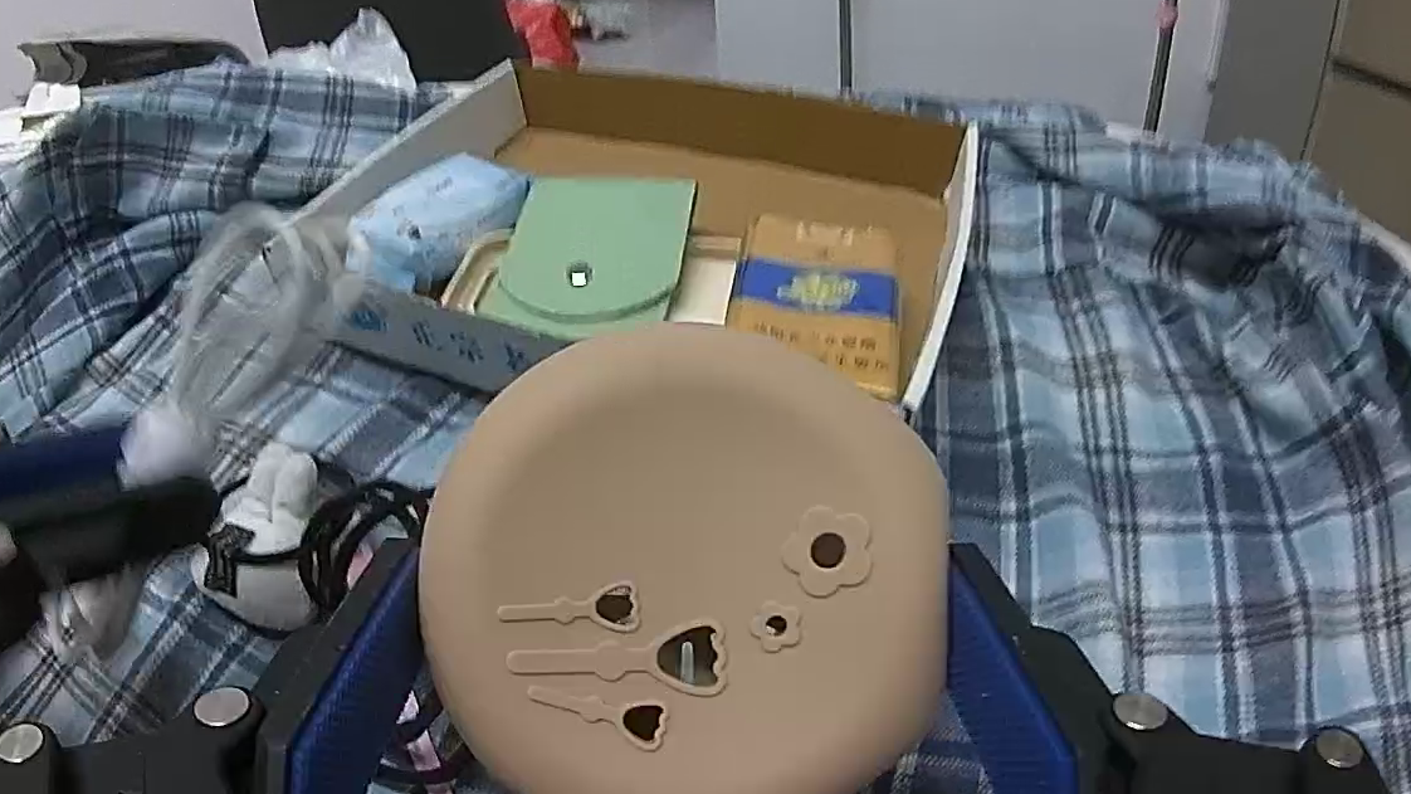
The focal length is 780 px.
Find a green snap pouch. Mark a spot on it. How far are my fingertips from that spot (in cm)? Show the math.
Where the fingertips would meet: pixel (677, 559), depth ~ 12.9 cm
Green snap pouch: pixel (595, 252), depth ~ 28.9 cm
Ahead = object depth - fingertip depth = 28.9 - 12.9 = 16.0 cm
Right of the fingertips ~ -3.0 cm
Down from the fingertips ~ -7.2 cm
Total distance = sqrt(ahead**2 + right**2 + down**2) = sqrt(16.0**2 + (-3.0)**2 + (-7.2)**2) = 17.8 cm
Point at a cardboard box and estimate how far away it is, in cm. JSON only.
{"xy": [755, 150], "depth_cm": 36.2}
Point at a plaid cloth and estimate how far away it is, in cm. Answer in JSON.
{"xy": [1202, 422], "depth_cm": 22.3}
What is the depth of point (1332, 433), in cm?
18.8
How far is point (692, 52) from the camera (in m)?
2.689
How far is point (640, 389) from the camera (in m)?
0.111
